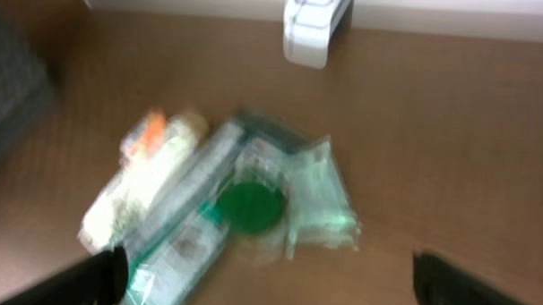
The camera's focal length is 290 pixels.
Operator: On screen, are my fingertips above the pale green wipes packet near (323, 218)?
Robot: No.
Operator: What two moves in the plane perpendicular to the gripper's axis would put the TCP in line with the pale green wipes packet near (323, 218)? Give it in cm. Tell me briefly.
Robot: Move the gripper 6.0cm to the right and 10.8cm down.
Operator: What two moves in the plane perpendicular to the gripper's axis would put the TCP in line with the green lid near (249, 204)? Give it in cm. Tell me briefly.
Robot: Go 1.4cm to the left and 8.3cm down.
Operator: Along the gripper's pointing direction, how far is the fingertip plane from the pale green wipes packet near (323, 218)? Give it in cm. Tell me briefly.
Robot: 17.6cm from the fingertips.
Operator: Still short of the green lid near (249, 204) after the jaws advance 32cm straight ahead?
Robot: no
